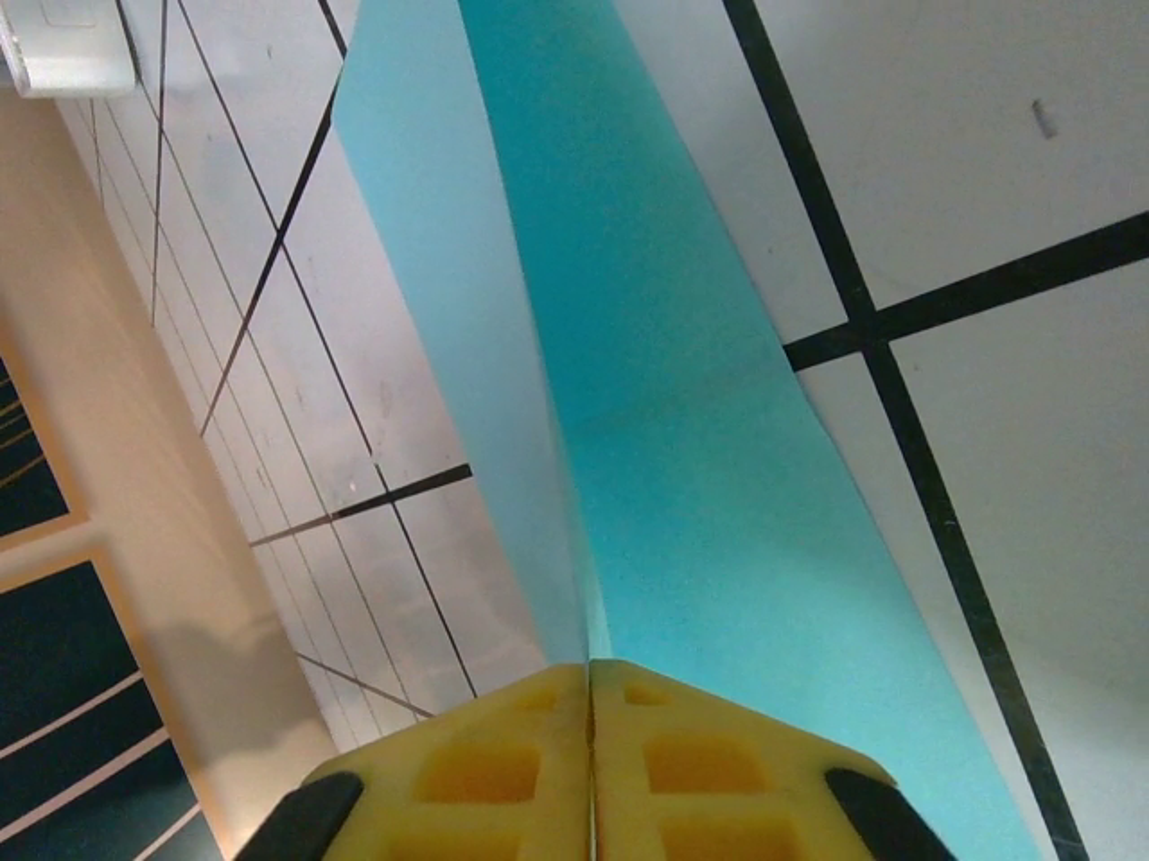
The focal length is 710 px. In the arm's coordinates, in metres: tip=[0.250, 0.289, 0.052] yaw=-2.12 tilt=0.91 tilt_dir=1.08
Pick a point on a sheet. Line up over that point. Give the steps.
Sheet: pixel (683, 359)
Where the gripper would land: (777, 577)
Gap right in the image ~ -0.022 m
Gap up in the image ~ 0.031 m
Image right, in the arm's axes = (cos(yaw), sin(yaw)) = (cos(-2.12), sin(-2.12)) = (-0.522, -0.853)
Image up, in the arm's axes = (-sin(yaw), cos(yaw)) = (0.853, -0.522)
Move = gap right * image right + gap up * image up = -0.022 * (-0.522, -0.853) + 0.031 * (0.853, -0.522) = (0.038, 0.003) m
Goal = tip + move = (0.250, 0.289) + (0.038, 0.003) = (0.288, 0.292) m
Length of the move = sqrt(0.038**2 + 0.003**2) = 0.038 m
Lined up already (within 0.02 m)? 0.038 >= 0.02, so no
